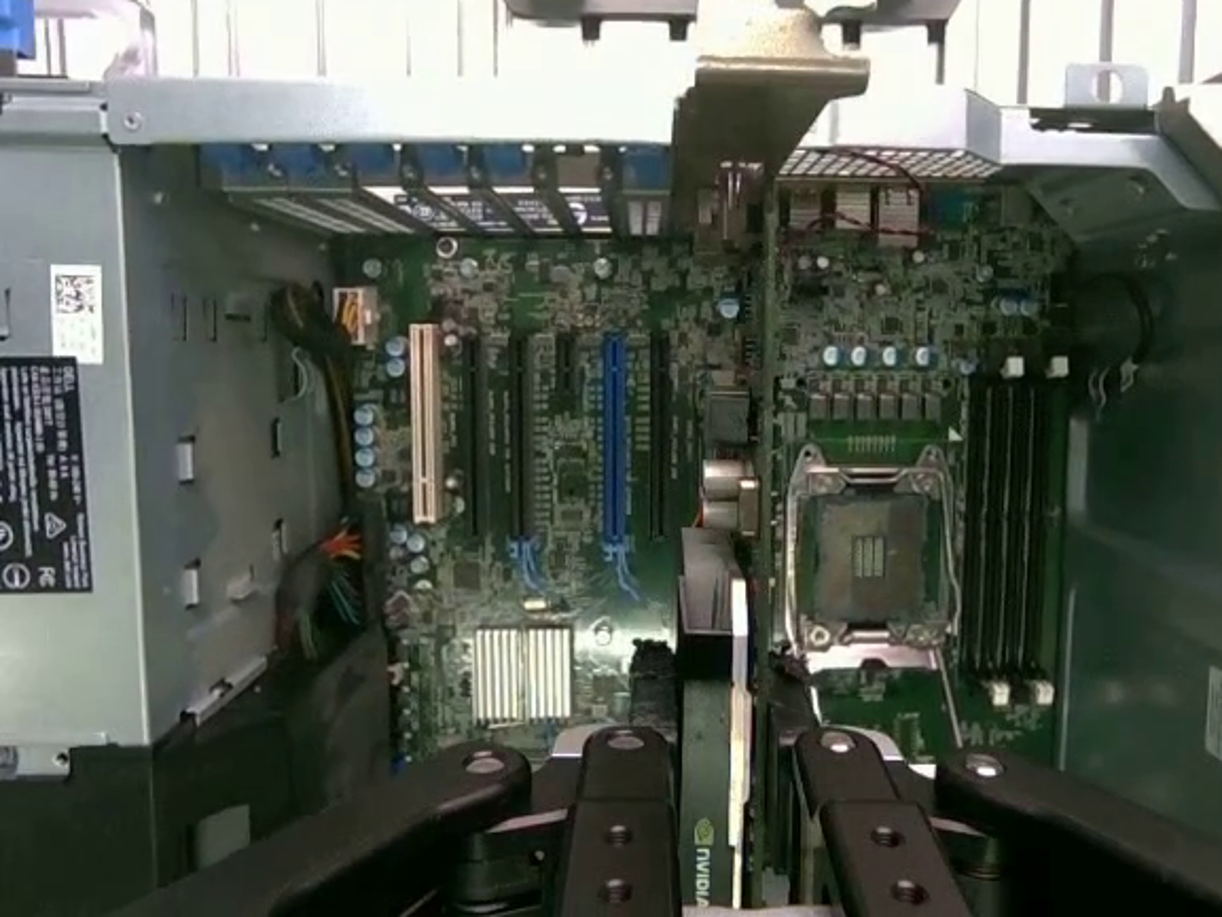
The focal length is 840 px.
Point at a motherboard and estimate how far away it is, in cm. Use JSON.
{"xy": [562, 414], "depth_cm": 37.1}
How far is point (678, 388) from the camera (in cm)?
37.1
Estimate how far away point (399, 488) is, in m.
0.37
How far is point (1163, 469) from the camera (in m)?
0.31
